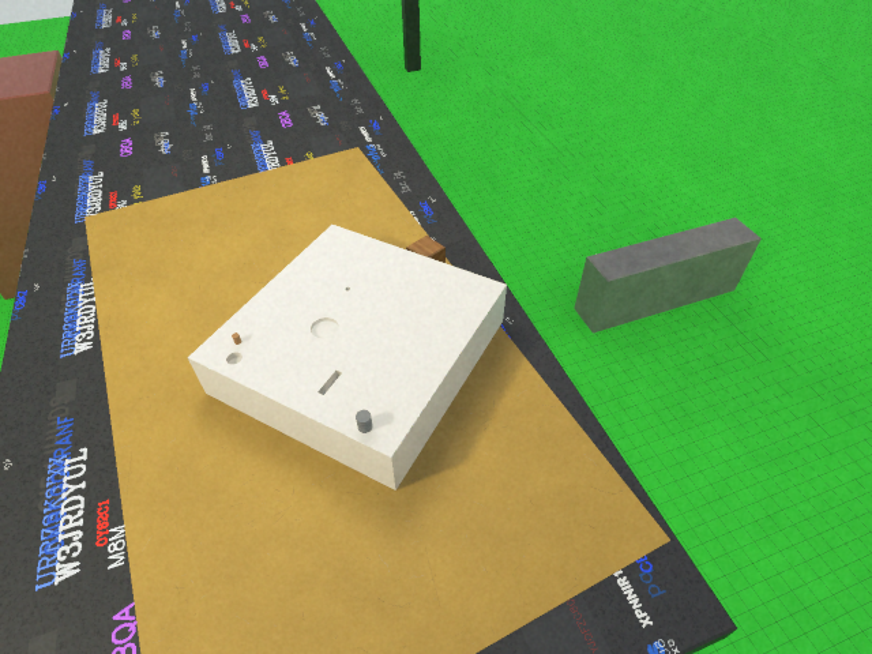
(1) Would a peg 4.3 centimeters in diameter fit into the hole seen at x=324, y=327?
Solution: no
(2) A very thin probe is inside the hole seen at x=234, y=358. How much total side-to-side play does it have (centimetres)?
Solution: 1.4
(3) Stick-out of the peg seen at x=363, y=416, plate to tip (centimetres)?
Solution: 1.5
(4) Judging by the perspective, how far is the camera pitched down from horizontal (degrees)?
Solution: 47
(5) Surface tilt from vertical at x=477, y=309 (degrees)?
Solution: 89
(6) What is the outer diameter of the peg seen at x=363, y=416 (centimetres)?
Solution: 1.2
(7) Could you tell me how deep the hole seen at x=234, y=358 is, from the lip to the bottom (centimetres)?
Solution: 0.7
